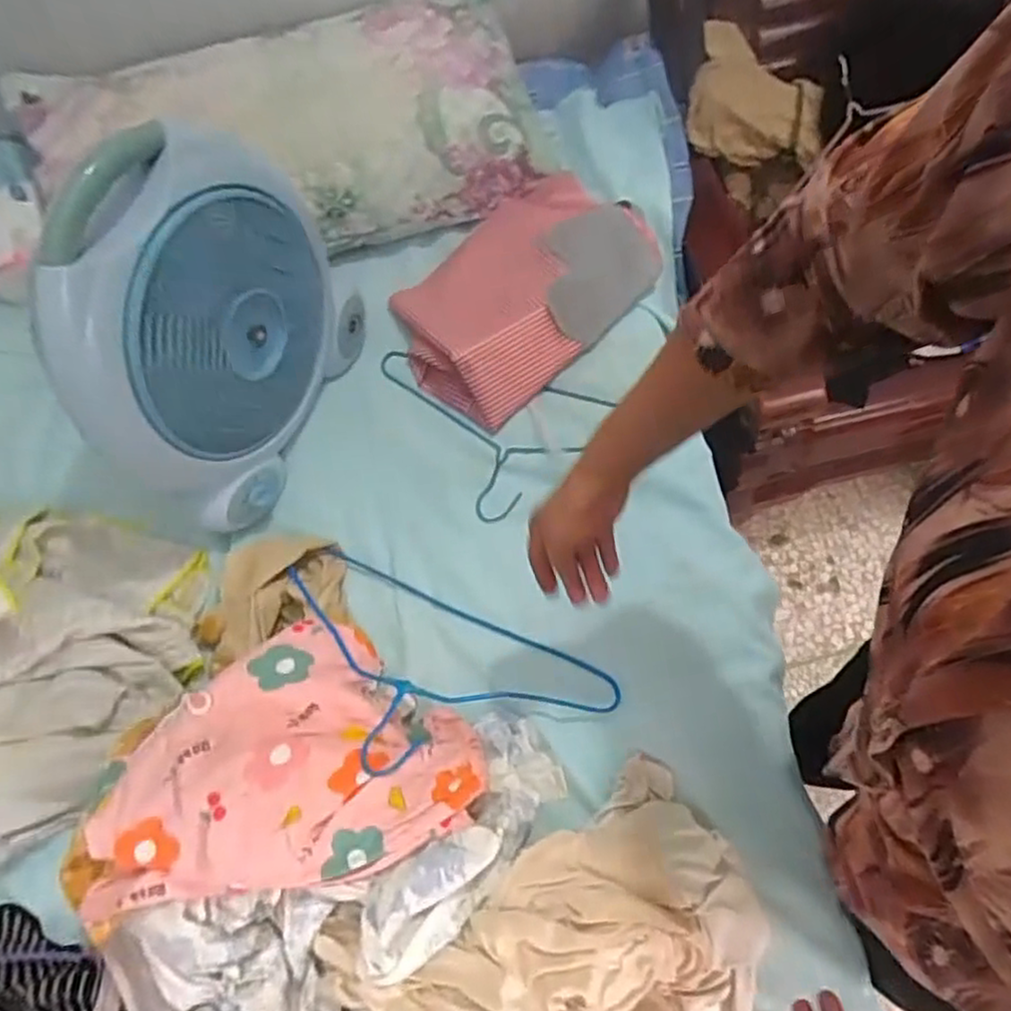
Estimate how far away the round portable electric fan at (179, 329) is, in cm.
71.9
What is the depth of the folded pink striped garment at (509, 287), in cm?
92.0
